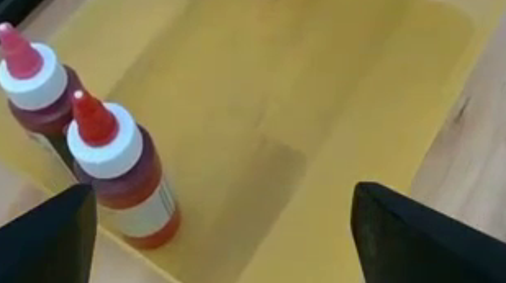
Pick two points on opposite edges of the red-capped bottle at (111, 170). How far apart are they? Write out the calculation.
Real size ≈ 3.0 cm
Edge pixels: (84, 181), (156, 154)
Apparent size = √((156 − 84)² + (181 − 154)²) = 77 px
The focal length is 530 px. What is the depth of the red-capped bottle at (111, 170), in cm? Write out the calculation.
Depth = focal length × real size / apparent size = 530 × 3.0 / 77 = 20.6 cm
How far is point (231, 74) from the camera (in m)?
0.33
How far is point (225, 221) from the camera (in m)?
0.28
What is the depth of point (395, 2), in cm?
33.7
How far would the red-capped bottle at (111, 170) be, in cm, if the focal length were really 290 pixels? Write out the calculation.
Depth = focal length × real size / apparent size = 290 × 3.0 / 77 = 11.3 cm
